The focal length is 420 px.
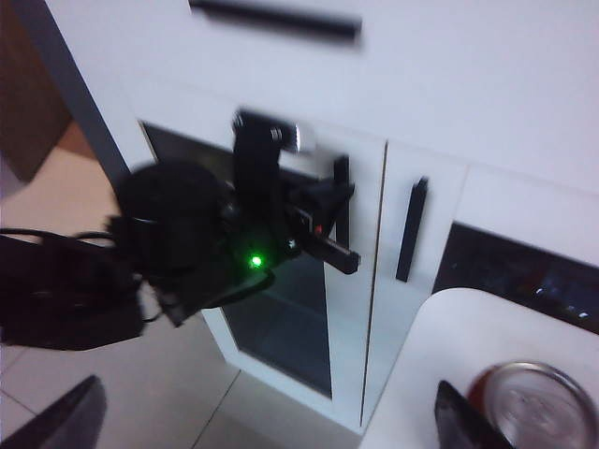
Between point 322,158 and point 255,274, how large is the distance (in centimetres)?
14.3

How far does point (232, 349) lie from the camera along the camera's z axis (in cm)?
108.4

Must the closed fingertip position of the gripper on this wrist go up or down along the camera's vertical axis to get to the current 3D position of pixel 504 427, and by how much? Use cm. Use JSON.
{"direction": "down", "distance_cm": 6.2}

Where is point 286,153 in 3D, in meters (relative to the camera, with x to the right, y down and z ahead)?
(-0.019, -0.071, 0.437)

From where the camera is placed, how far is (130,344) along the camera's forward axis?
1.216 metres

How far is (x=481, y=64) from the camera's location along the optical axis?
278mm

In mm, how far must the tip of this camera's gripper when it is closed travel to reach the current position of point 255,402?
1095

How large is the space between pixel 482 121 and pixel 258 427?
3.218 feet

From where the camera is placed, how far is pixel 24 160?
1.702 m

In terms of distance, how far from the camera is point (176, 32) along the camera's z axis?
395mm

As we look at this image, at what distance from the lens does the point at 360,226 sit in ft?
1.498

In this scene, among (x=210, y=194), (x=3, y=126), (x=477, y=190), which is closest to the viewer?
(x=210, y=194)

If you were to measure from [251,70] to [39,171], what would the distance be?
1.717m

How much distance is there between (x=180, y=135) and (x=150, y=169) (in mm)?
245

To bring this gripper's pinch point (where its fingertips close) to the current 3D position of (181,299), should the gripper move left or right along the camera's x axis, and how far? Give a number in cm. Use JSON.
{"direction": "left", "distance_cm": 7.5}

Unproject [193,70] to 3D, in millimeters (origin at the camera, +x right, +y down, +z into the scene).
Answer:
(-109, -149, 418)

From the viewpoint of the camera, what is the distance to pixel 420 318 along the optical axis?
0.370 metres

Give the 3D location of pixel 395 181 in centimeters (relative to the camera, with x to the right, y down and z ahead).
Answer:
(8.2, -3.7, 38.5)

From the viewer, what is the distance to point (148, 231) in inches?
9.86

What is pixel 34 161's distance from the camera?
5.756ft

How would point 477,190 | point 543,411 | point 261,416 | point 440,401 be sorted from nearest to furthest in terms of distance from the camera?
1. point 440,401
2. point 543,411
3. point 477,190
4. point 261,416

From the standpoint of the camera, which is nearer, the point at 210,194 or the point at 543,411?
the point at 543,411

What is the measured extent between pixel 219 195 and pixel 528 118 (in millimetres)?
213

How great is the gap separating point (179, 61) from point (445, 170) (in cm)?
27.4

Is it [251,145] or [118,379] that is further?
[118,379]

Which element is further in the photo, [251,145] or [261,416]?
[261,416]

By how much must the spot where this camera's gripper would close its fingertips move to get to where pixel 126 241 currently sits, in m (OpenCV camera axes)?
(-0.100, -0.026, 0.165)
